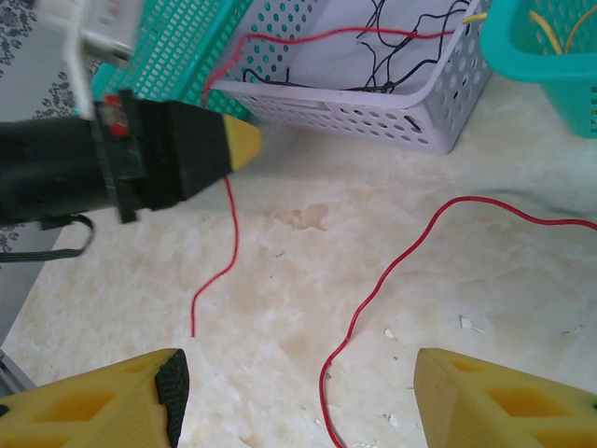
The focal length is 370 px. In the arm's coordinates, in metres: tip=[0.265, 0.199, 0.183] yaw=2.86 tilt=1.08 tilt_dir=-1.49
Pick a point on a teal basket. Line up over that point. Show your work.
Teal basket: at (517, 49)
Where the gripper would land: (457, 404)
Error right in the picture ≈ 0.082 m
Error up in the picture ≈ 0.142 m
Picture right, in the arm's axes = (cos(yaw), sin(yaw)) = (cos(2.86), sin(2.86)) = (-0.961, 0.278)
Picture up, in the arm's axes = (-sin(yaw), cos(yaw)) = (-0.278, -0.961)
Move = error right × picture right + error up × picture up = 0.082 × (-0.961, 0.278) + 0.142 × (-0.278, -0.961) = (-0.118, -0.114) m
Target = tip + move = (0.265, 0.199) + (-0.118, -0.114) = (0.147, 0.085) m
Length of the move = √((-0.118)² + (-0.114)²) = 0.164 m
Lined up already (within 0.02 m)? 0.164 ≥ 0.02, so no
